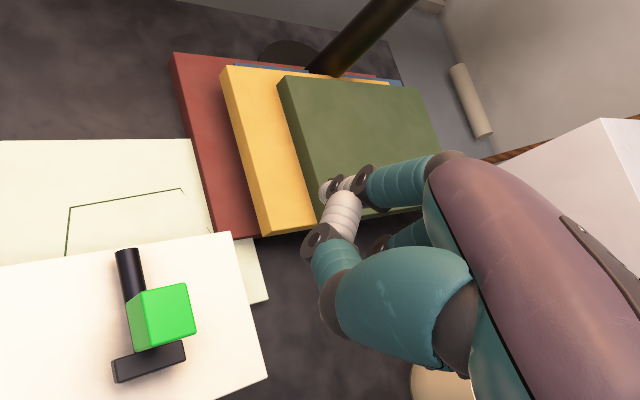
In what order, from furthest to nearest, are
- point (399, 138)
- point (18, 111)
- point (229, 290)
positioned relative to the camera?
1. point (399, 138)
2. point (18, 111)
3. point (229, 290)

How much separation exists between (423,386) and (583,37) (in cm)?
224.0

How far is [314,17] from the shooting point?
2063mm

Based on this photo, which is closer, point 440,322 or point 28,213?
point 440,322

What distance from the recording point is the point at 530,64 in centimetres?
238.4

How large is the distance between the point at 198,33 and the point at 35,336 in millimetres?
472

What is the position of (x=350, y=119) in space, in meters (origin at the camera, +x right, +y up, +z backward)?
(0.042, 0.111, -0.595)

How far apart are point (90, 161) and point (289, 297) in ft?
0.936

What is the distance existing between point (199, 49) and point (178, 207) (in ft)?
0.832

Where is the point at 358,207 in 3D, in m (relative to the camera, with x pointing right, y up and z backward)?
(0.016, -0.003, -0.177)

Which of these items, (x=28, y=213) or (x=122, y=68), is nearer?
(x=28, y=213)

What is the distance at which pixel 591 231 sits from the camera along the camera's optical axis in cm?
125.0

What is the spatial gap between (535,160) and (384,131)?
0.931m

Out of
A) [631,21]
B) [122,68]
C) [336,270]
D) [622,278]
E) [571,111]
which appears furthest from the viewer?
[571,111]

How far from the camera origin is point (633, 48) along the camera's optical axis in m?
2.014

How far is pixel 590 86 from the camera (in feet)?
7.109

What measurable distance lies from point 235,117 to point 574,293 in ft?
1.615

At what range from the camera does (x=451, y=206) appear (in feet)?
0.373

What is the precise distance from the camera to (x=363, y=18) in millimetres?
563

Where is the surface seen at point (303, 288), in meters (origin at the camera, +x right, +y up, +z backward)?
(-0.022, -0.119, -0.580)

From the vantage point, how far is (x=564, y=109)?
7.452 feet

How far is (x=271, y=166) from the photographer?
52.2 centimetres

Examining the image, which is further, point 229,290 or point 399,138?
point 399,138
